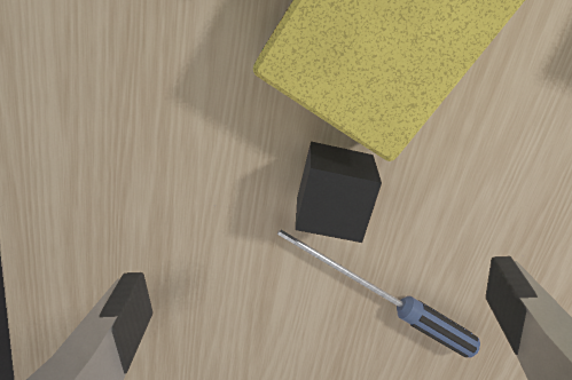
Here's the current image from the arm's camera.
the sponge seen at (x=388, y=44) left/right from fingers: right by 2.6 cm
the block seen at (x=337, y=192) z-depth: 19.3 cm
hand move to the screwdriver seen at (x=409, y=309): right by 4.9 cm, down by 8.5 cm, forward by 8.5 cm
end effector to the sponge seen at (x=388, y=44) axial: 6.1 cm
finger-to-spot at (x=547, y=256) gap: 16.9 cm
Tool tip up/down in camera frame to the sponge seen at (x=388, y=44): up
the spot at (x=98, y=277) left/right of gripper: left
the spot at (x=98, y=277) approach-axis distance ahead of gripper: 9.9 cm
